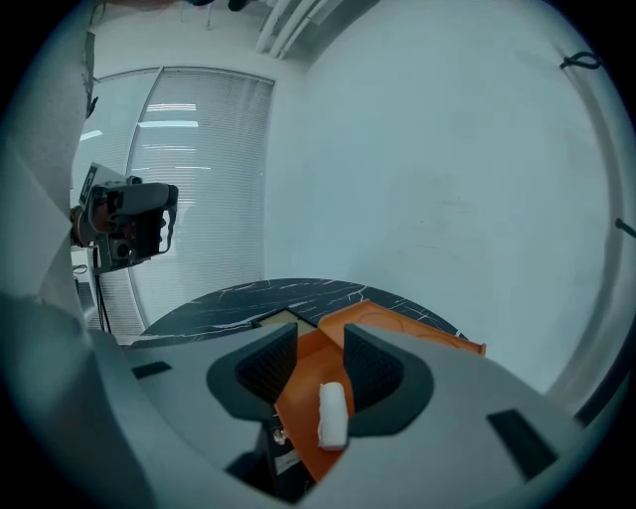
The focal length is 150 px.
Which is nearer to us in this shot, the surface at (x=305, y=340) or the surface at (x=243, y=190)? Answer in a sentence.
The surface at (x=305, y=340) is nearer the lens.

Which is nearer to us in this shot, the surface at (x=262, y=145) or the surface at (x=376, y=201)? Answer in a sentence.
The surface at (x=376, y=201) is nearer the lens.

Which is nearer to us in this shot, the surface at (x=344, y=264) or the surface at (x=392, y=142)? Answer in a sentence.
The surface at (x=392, y=142) is nearer the lens.

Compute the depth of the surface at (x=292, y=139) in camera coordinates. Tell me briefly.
Approximately 104.8 centimeters.

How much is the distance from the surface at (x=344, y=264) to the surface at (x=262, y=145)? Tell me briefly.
approx 113.0 centimeters

